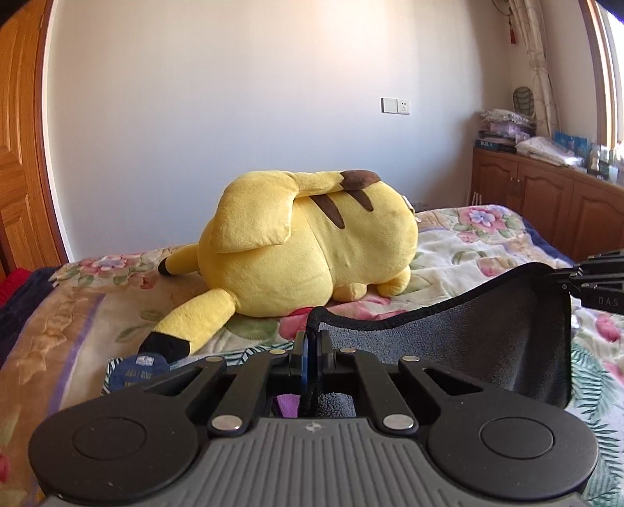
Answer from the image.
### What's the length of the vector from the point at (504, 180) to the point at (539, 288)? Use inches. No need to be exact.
That's roughly 60 inches.

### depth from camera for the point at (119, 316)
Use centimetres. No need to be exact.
43 centimetres.

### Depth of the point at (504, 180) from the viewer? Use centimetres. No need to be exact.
Somewhere near 135 centimetres.

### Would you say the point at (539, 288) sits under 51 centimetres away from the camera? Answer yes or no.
yes

